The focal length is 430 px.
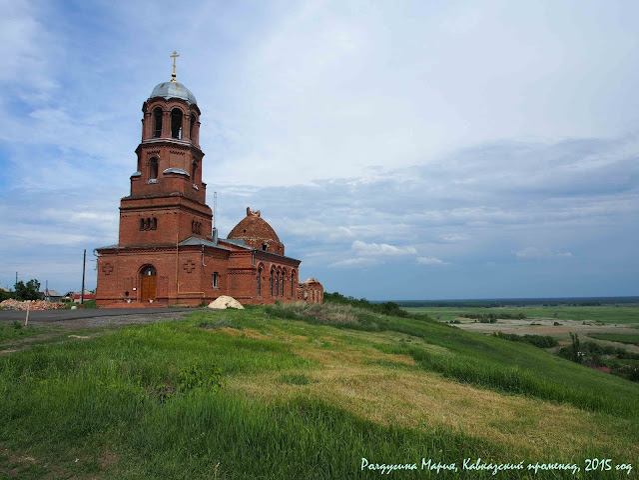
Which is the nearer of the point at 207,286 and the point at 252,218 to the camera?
the point at 207,286

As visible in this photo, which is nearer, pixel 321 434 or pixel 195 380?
pixel 321 434

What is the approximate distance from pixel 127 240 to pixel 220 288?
732 centimetres

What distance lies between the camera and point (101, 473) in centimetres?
426

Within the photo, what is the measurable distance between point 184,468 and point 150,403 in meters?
1.85

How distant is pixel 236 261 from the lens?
32781 millimetres

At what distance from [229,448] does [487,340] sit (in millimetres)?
27519

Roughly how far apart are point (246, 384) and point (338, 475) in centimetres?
352

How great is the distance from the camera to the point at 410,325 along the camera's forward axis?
31.0 meters

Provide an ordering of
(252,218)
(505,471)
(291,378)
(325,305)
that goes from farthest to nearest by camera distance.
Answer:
(252,218) → (325,305) → (291,378) → (505,471)

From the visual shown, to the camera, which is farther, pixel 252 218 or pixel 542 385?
pixel 252 218

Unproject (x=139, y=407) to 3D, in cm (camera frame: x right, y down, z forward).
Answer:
(-243, 225, 577)

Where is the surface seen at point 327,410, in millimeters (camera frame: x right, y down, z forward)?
(113, 2266, 5699)

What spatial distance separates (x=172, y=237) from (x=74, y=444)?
25.8 meters

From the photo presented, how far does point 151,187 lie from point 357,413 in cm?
2883

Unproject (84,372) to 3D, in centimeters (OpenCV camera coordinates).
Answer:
(-404, 227, 736)

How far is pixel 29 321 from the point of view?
49.7 ft

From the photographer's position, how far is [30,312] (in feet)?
69.1

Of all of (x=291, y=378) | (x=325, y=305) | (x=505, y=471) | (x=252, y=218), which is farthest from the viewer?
(x=252, y=218)

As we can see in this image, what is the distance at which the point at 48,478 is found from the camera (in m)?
4.16

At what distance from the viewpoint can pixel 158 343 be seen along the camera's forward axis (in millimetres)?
10875

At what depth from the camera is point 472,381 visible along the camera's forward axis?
31.6 ft

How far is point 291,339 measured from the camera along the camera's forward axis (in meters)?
14.9
